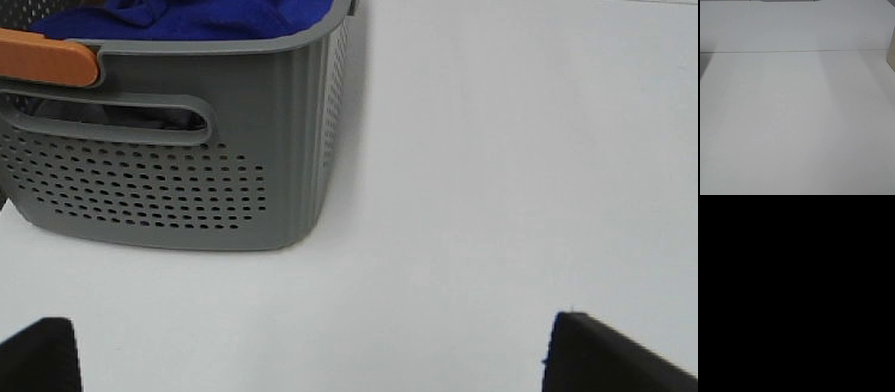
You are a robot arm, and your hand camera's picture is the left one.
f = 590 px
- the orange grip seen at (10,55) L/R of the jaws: Left
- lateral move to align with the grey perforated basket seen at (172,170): 0.081 m to the left
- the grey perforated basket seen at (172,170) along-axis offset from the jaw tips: 0.242 m
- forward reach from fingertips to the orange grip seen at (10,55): 0.196 m
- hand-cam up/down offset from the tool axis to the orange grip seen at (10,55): 0.036 m up
